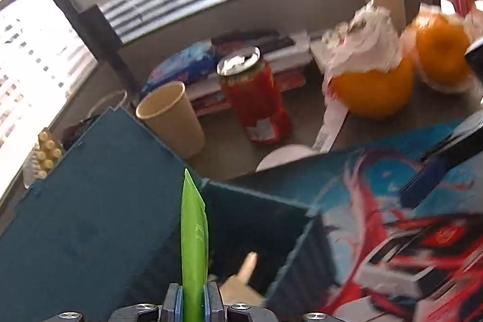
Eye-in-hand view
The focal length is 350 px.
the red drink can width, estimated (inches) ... 2.6
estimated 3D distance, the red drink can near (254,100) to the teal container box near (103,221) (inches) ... 9.3
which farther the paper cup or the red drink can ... paper cup
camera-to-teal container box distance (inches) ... 10.4
